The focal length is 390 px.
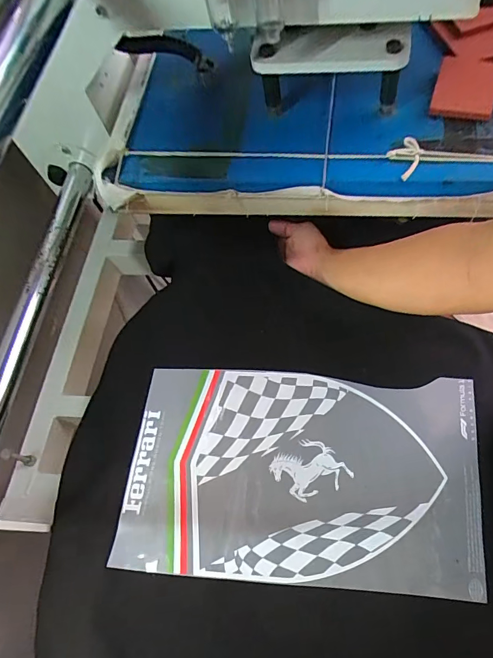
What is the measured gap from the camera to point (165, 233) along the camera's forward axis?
25.44 inches

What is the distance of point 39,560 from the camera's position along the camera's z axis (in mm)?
769

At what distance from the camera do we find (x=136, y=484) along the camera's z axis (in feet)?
1.581

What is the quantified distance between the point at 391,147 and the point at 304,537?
1.619ft

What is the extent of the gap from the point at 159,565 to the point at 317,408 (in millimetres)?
266

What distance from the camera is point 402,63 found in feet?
1.692

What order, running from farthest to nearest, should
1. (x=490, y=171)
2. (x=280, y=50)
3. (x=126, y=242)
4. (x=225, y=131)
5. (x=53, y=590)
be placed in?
(x=126, y=242)
(x=225, y=131)
(x=280, y=50)
(x=490, y=171)
(x=53, y=590)

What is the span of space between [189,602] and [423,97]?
2.382 feet

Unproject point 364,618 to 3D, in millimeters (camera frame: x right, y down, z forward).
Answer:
(125, 312, 340)

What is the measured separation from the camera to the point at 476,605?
31.9cm

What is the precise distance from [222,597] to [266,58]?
0.631 metres

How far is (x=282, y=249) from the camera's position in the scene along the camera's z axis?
1.976 ft

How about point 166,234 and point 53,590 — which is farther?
point 166,234

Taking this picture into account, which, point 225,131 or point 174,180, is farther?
point 225,131

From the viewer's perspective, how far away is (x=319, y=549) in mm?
391

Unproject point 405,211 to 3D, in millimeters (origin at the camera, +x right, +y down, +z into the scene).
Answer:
(212, -142, 522)

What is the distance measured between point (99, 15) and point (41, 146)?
22.5 cm

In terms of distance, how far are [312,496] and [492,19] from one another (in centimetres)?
69.5

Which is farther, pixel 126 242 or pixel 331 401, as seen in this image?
pixel 126 242

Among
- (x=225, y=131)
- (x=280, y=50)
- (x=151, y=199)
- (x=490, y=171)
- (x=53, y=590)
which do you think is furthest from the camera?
(x=225, y=131)

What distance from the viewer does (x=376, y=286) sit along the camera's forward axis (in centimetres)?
47.5

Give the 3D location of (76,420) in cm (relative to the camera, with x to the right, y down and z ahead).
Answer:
(-28.6, 17.3, 70.4)

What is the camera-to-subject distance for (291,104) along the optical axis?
59.0 centimetres
